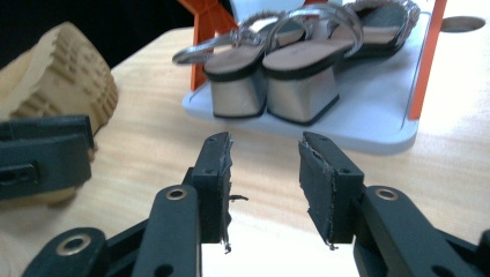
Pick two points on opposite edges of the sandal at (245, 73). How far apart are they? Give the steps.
True size ≈ 7.4 cm
Edge pixels: (226, 34), (263, 109)
Size in pixels = √((263 − 226)² + (109 − 34)²) = 84 px
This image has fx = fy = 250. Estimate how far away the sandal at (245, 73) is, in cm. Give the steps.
Depth = focal length × true size ÷ size in pixels = 250 × 7.4 ÷ 84 = 22.0 cm
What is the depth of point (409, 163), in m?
0.18
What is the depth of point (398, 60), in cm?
25.5
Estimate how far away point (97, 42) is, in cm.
116.8
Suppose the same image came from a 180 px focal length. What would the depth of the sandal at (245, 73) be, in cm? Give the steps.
Depth = focal length × true size ÷ size in pixels = 180 × 7.4 ÷ 84 = 15.9 cm
